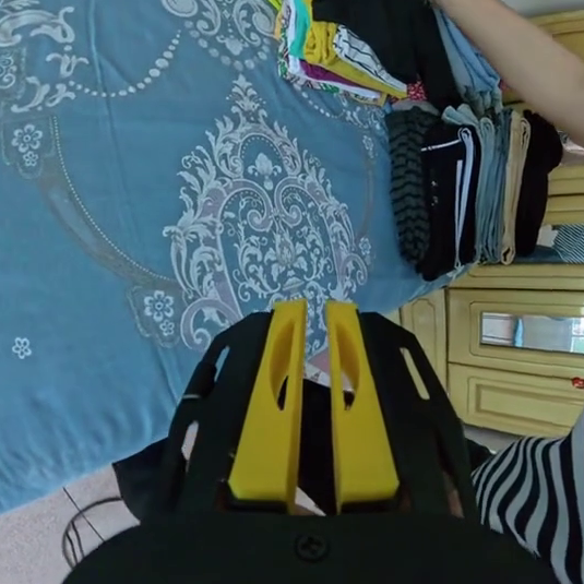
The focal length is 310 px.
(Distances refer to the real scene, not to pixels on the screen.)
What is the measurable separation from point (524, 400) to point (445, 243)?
1.19 meters

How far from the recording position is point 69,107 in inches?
12.52

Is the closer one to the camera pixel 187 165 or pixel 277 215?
pixel 187 165

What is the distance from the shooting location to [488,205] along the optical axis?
2.202 ft

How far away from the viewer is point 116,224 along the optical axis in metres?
0.38

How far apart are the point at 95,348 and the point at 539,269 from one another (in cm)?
161.5

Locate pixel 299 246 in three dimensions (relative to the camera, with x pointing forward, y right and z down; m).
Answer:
(0.591, 0.014, -0.089)

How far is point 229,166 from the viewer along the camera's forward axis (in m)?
0.49

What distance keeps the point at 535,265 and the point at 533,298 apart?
6.24 inches

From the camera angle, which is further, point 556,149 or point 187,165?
point 556,149

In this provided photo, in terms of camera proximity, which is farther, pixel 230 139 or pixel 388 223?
pixel 388 223

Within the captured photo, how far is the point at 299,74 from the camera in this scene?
556mm

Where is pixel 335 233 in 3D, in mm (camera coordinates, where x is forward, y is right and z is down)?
(659, 94, -130)

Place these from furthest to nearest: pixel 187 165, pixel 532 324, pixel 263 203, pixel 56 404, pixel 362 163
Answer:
pixel 532 324
pixel 362 163
pixel 263 203
pixel 187 165
pixel 56 404

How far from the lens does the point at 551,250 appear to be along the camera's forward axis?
1072mm

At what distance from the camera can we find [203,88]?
1.473 ft

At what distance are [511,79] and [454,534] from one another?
1.06 m

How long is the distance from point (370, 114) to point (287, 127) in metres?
0.33

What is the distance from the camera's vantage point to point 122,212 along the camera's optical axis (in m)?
0.38

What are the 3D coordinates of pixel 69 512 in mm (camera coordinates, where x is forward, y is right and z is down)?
(758, -835, 774)

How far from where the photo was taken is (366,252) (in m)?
0.73

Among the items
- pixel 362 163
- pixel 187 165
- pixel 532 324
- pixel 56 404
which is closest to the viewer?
pixel 56 404

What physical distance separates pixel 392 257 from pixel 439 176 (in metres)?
0.26
